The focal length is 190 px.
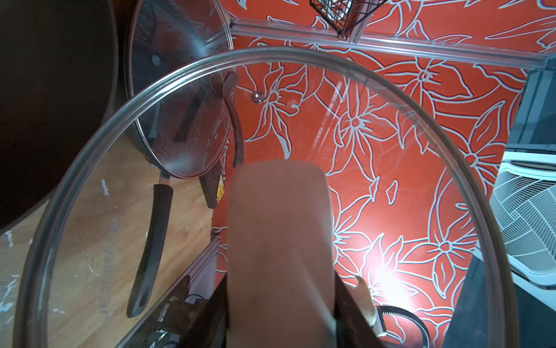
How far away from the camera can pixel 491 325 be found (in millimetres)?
106

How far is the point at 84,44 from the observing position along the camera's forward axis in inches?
7.45

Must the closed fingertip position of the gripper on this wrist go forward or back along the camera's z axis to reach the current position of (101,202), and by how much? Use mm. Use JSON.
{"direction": "forward", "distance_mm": 200}

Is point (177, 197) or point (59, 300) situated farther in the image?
point (177, 197)

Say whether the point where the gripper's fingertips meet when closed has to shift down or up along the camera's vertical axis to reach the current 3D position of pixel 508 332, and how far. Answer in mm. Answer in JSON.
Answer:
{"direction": "down", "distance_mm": 29}

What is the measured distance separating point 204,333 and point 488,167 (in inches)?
34.44

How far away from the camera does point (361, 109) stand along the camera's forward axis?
64.9 centimetres

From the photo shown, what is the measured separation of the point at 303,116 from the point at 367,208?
14.94 inches

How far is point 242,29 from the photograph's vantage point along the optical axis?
2.190 ft

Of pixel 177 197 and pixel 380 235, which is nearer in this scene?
pixel 177 197

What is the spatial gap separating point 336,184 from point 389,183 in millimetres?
175

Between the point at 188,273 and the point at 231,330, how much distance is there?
621 mm

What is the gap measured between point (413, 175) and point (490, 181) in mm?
228

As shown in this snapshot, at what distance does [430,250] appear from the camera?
2.178 feet

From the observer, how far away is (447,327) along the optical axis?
26.94 inches

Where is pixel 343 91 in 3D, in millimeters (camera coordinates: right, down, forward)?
(209, -241, 651)

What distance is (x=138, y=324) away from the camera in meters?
0.415

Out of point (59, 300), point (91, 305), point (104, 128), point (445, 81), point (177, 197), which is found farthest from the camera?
point (445, 81)

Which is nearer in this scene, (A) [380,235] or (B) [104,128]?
(B) [104,128]

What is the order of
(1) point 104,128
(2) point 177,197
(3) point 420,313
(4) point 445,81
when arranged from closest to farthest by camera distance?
(1) point 104,128
(2) point 177,197
(4) point 445,81
(3) point 420,313

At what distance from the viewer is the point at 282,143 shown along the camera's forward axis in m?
0.711

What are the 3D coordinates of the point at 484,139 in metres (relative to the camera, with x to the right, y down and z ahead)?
(0.634, -0.083, 0.604)

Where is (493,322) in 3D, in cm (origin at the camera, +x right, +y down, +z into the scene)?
(11.5, 7.8, 10.5)

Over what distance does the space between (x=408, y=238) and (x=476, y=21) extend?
596 mm

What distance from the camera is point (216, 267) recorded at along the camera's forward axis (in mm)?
804

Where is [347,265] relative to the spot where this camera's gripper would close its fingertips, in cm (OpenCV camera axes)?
(24.4, 28.7, 62.8)

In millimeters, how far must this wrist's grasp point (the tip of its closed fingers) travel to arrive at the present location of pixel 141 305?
288
